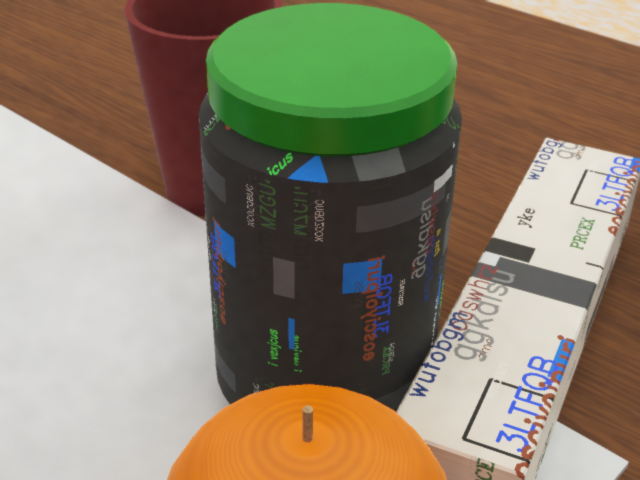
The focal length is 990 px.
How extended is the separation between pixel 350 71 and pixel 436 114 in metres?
0.027

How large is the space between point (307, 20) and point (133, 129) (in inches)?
8.95

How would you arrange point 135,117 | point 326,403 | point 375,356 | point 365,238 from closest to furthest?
point 326,403 → point 365,238 → point 375,356 → point 135,117

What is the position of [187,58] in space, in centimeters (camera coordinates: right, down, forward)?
(-5.3, -7.2, 39.1)

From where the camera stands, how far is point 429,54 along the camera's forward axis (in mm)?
285

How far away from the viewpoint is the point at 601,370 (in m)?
0.370

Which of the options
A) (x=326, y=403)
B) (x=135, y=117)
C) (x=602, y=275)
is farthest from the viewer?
(x=135, y=117)

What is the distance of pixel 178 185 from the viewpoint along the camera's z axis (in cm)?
44.1

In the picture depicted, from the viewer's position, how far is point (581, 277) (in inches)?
13.94

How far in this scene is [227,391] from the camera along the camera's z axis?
0.340m

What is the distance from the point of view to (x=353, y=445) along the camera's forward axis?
0.788ft

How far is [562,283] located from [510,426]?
0.075 m

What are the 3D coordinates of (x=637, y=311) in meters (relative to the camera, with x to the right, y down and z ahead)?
(0.128, 0.029, 0.398)

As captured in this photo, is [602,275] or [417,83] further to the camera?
[602,275]

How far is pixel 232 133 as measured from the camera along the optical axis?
27.8 centimetres

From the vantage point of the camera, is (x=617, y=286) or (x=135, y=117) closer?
(x=617, y=286)

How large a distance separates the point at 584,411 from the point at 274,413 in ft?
0.493

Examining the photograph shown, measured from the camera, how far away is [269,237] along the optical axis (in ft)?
0.925

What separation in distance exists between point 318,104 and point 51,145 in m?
0.267

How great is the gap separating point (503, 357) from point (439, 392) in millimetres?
28

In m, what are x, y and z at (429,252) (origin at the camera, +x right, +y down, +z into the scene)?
(0.033, 0.004, 0.298)

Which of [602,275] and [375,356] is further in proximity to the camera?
[602,275]

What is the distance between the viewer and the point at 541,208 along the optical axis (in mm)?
389
